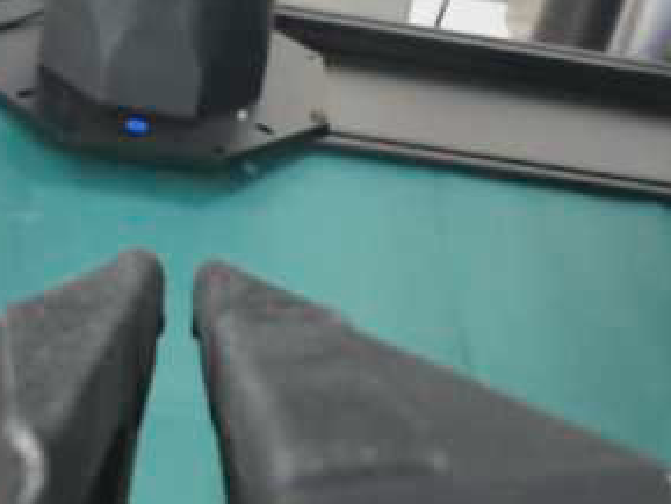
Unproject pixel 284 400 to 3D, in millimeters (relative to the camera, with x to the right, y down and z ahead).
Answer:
(-3, 10, 102)

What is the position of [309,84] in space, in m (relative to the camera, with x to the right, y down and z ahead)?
(-0.015, -0.098, 0.889)

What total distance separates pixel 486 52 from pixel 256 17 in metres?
0.230

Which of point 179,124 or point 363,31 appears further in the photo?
point 363,31

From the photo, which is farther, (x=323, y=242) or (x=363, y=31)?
(x=363, y=31)

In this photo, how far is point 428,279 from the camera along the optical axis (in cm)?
75.6

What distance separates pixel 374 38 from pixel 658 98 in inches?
7.64

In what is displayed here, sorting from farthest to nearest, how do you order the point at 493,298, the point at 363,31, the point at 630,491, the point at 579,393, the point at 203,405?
the point at 363,31 > the point at 493,298 > the point at 579,393 > the point at 203,405 > the point at 630,491

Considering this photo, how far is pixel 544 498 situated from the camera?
87 millimetres

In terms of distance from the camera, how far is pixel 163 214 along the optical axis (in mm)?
754

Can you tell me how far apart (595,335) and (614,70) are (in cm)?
31.5

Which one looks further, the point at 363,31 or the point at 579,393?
the point at 363,31

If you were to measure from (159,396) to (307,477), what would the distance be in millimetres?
542

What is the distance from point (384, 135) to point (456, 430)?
0.785m

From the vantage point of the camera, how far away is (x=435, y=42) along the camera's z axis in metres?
0.990

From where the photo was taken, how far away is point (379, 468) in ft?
0.301

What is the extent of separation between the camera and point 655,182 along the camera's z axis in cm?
90.0

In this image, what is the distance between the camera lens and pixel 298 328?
0.402 feet

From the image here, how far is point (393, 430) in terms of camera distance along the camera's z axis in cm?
9.8

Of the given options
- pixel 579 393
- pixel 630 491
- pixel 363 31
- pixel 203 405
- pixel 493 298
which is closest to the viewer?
pixel 630 491

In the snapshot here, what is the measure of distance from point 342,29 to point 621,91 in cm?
19.1

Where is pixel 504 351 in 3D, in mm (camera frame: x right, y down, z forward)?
(79, 47, 712)

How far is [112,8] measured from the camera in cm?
77.9
